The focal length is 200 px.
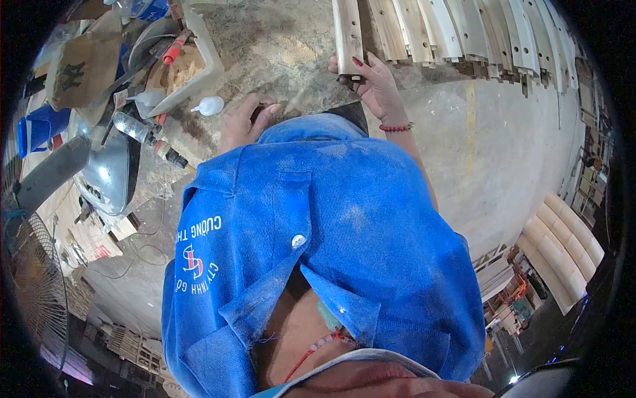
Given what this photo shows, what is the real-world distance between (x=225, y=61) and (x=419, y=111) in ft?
4.586

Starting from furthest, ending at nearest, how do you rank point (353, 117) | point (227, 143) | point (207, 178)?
point (353, 117) > point (227, 143) > point (207, 178)

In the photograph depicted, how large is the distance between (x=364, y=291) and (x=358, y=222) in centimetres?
5.2

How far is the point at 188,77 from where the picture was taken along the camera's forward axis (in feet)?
0.785

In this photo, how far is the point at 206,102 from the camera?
0.887 feet

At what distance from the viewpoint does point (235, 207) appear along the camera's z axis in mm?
156

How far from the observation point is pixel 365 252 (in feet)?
0.469

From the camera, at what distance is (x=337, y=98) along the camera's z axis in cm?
33.9

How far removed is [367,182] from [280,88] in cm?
27.4

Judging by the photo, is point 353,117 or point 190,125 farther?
point 353,117

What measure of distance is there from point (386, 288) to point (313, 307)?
0.059 meters

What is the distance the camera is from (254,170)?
0.166 meters

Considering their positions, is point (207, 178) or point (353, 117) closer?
point (207, 178)

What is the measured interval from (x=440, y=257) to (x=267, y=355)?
0.166m

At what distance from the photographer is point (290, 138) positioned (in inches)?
10.61

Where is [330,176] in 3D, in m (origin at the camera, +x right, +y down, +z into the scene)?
(0.014, -0.022, 0.161)

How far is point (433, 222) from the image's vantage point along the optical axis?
0.503 feet

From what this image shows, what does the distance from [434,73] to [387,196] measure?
1.233 feet

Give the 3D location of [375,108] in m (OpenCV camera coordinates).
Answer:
(0.109, -0.167, 0.317)

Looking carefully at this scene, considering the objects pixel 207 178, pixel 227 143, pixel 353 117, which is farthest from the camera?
pixel 353 117

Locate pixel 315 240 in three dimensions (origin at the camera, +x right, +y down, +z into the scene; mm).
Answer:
(2, 26, 147)

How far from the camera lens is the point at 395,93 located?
0.281 m
